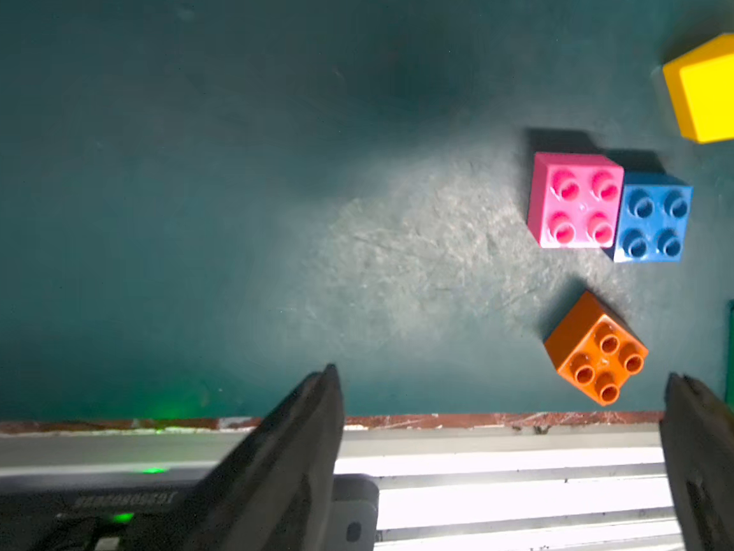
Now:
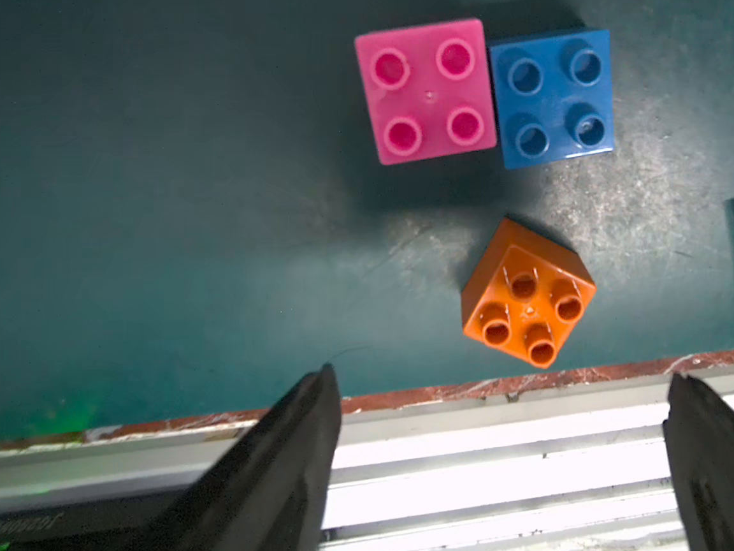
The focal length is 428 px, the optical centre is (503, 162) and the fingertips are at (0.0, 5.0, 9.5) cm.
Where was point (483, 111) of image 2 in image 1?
[612, 224]
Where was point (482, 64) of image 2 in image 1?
[617, 194]
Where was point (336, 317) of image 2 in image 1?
[451, 348]
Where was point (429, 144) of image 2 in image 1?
[574, 239]
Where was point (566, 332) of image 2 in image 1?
[623, 380]
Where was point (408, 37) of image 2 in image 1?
[578, 169]
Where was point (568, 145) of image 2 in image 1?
[657, 254]
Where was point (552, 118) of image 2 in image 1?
[652, 235]
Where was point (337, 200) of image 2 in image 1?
[479, 261]
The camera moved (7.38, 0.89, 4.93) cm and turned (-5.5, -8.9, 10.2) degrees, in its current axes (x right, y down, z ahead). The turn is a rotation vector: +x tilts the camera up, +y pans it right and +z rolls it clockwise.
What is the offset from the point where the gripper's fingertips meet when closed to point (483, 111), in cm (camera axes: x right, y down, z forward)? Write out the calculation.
Match in image 1: (612, 224)
Lens distortion: small
Without the rotation = (612, 224) rotated by (5.5, 8.9, -10.2) degrees = (691, 158)
Disparity in x = 691 - 483 = 208 px
Pixels from centre = 691 - 503 = 188 px
Depth = (focal length * move right - pixels from centre * move ahead) / disparity = (428 * 7.38 - 188 * 4.93) / 208 = (3158.64 - 926.84) / 208 = 2231.8 / 208 = 10.7 cm
Right of the camera = (x - centre x) * depth / focal length = (483 - 503) * 10.7 / 428 = -0.5 cm
Down from the camera = (y - centre y) * depth / focal length = (111 - 162) * 10.7 / 428 = -1.3 cm
Offset = (right, down, depth) - fingertips = (-0.5, -1.3, 10.7) - (0.0, 5.0, 9.5) = (-0.5, -6.3, 1.2) cm
Between the fingers? no
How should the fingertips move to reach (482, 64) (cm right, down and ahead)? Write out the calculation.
Match in image 1: (617, 194)
Lens distortion: small
Without the rotation = (617, 194) rotated by (5.5, 8.9, -10.2) degrees = (692, 126)
Disparity in x = 692 - 482 = 210 px
Pixels from centre = 692 - 503 = 189 px
Depth = (focal length * move right - pixels from centre * move ahead) / disparity = (428 * 7.38 - 189 * 4.93) / 210 = (3158.64 - 931.77) / 210 = 2226.87 / 210 = 10.6 cm
Right of the camera = (x - centre x) * depth / focal length = (482 - 503) * 10.6 / 428 = -0.5 cm
Down from the camera = (y - centre y) * depth / focal length = (64 - 162) * 10.6 / 428 = -2.4 cm
Offset = (right, down, depth) - fingertips = (-0.5, -2.4, 10.6) - (0.0, 5.0, 9.5) = (-0.5, -7.4, 1.1) cm
Between the fingers? no
